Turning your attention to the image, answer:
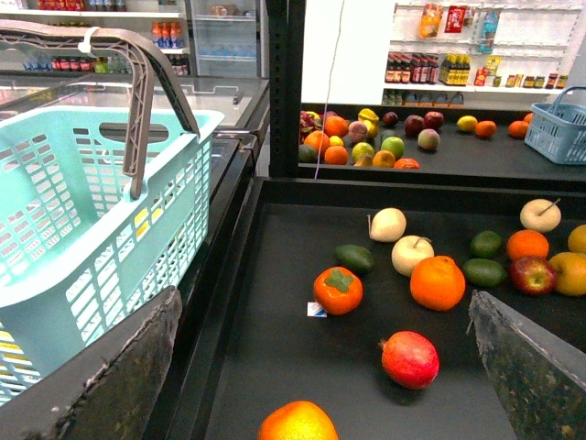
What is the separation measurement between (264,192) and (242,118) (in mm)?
321

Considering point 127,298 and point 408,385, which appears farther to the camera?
point 408,385

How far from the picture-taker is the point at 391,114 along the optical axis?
5.381 feet

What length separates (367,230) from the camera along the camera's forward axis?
2.958 ft

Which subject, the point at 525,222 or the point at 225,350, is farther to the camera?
the point at 525,222

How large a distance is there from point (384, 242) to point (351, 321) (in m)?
0.269

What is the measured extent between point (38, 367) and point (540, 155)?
1.680 metres

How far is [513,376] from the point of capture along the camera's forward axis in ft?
0.275

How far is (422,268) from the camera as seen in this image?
671 millimetres

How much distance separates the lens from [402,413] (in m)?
0.506

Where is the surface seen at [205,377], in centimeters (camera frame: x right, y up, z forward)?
(-11.2, -19.7, 46.8)

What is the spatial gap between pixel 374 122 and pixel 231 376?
4.329 feet

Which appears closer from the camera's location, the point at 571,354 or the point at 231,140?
the point at 571,354

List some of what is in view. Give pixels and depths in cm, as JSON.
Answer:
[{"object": "large basket", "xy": [83, 211], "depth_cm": 57.9}]

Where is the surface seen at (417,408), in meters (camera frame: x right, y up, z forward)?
(0.177, -0.261, 0.514)

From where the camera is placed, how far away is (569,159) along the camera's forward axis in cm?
133.2

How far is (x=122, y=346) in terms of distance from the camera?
0.074 meters

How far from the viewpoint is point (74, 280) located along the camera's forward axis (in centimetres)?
23.6
